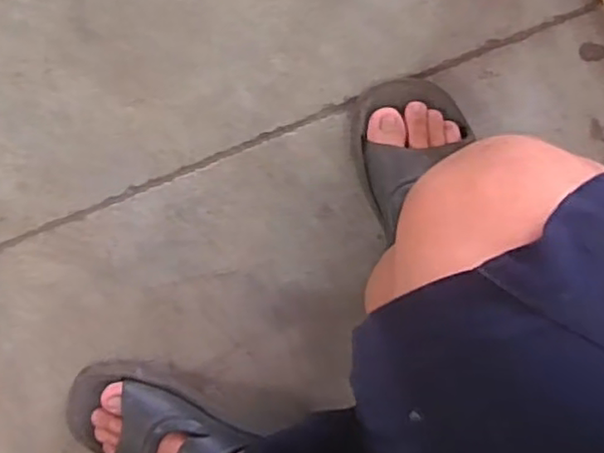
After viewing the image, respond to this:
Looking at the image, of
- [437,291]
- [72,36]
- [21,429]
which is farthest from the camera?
[21,429]

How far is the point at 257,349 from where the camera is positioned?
0.681 m

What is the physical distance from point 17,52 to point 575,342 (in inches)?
20.72

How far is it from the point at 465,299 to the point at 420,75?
1.419ft

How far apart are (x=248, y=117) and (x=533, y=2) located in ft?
0.937

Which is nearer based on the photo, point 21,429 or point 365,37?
point 365,37

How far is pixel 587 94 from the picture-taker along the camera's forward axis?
0.641 metres

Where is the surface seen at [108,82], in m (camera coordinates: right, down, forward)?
(-0.187, -0.138, 0.570)

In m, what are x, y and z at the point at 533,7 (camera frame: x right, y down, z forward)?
(0.213, -0.208, 0.604)

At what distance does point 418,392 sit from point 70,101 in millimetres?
458

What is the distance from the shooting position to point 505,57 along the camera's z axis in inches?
24.21

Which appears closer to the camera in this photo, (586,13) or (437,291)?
(437,291)

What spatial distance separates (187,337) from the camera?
675mm

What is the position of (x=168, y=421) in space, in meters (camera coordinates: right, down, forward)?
(-0.139, 0.193, 0.653)

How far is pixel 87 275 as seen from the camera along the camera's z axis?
631mm

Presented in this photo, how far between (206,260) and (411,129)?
240 millimetres

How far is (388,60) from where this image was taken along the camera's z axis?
603mm

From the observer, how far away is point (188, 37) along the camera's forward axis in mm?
564

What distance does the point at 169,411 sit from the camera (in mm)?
660

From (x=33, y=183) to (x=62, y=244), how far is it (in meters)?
0.069

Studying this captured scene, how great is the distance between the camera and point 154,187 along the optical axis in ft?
1.985

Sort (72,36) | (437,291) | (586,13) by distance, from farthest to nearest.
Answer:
1. (586,13)
2. (72,36)
3. (437,291)

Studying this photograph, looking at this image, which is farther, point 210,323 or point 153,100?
point 210,323
